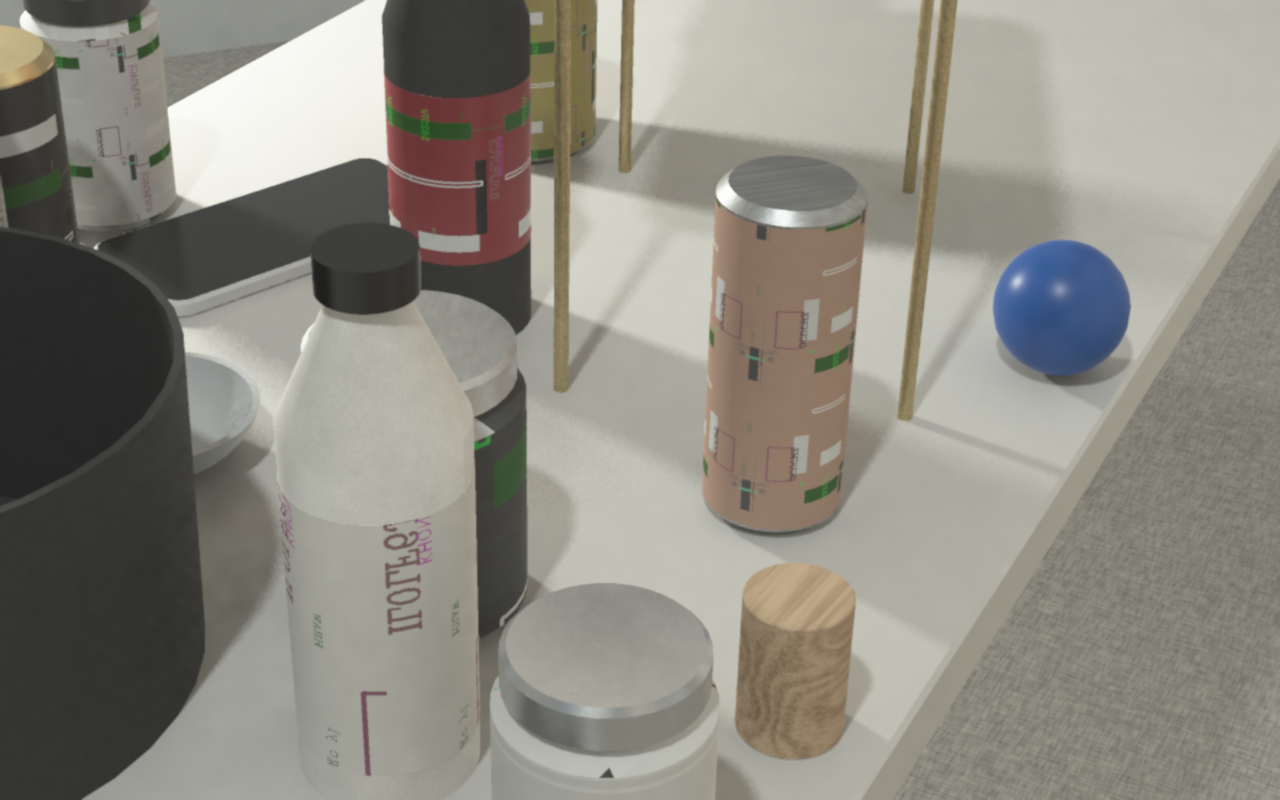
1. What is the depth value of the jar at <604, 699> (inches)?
21.3 in
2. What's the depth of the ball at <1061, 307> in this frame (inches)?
33.3 in
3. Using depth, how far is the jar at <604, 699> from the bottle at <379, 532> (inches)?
3.5 in
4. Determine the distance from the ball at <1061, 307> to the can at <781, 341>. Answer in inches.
6.7 in
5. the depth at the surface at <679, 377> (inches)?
34.3 in
